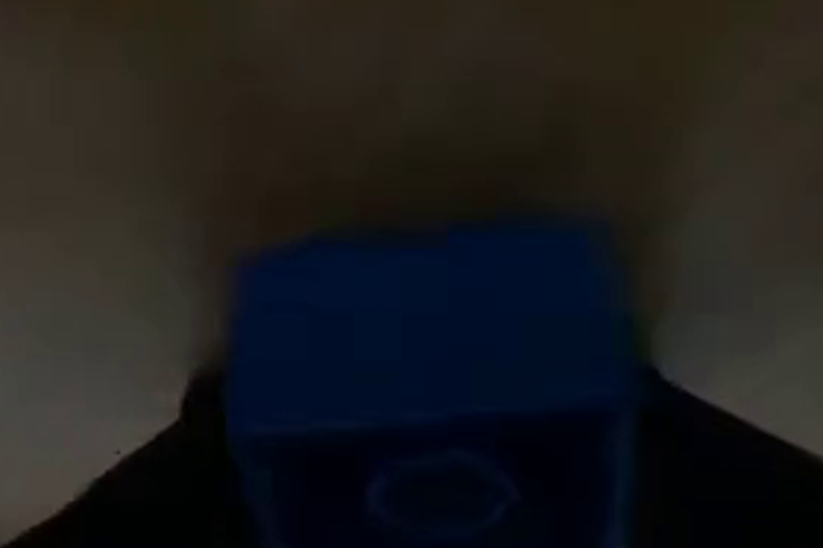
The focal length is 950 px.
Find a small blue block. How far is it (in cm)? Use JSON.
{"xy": [434, 350], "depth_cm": 7.8}
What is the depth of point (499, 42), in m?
0.075
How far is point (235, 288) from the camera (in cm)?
9.4
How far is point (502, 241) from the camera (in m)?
0.084
